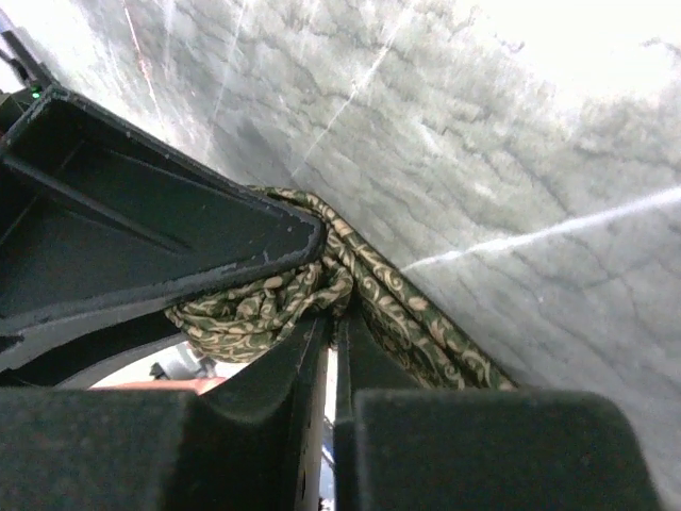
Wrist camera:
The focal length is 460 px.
Of pixel (540,204) and pixel (31,209), the camera is closer to pixel (540,204).
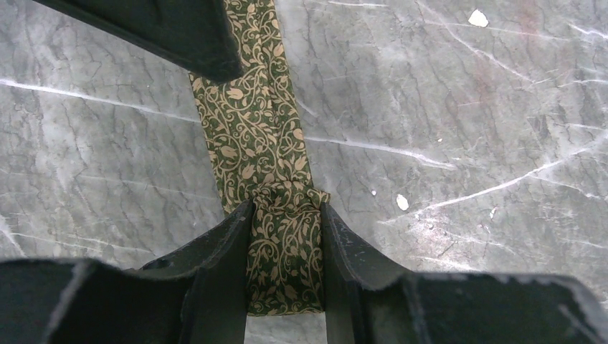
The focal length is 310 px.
Of pixel (107,258) and pixel (299,213), the camera is closer to pixel (299,213).
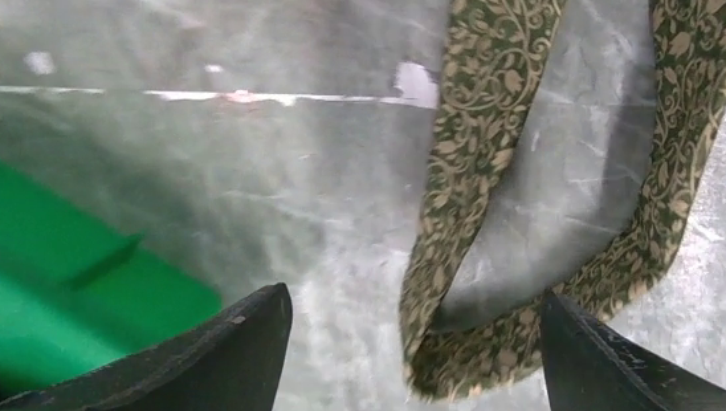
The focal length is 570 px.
Of pixel (115,261) and pixel (73,333), the camera is closer to pixel (73,333).
